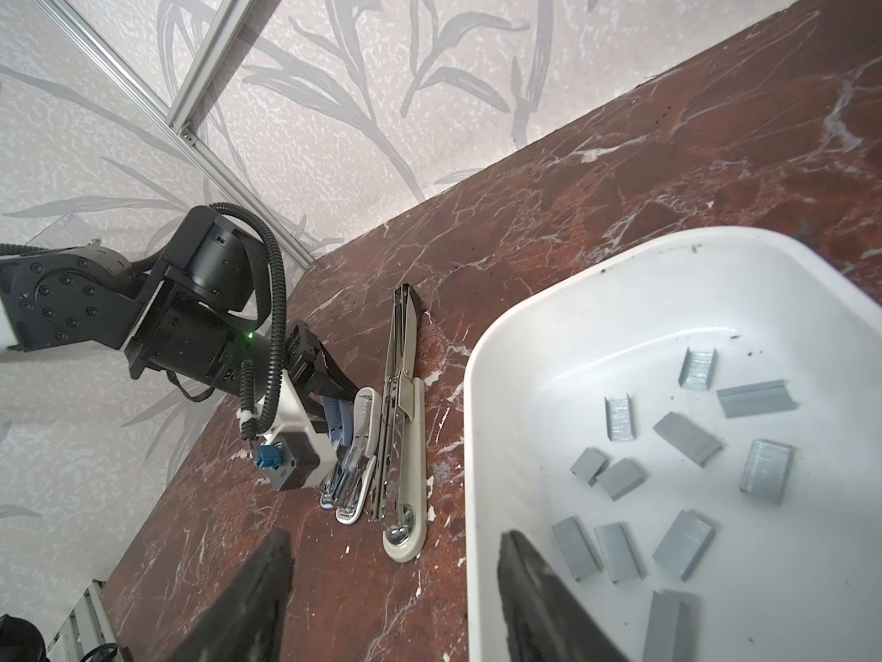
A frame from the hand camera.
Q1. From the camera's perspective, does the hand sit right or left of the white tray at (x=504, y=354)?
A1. left

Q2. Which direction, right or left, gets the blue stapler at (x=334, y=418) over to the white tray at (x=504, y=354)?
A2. right

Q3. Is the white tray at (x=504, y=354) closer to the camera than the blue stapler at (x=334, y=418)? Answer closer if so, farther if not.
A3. closer

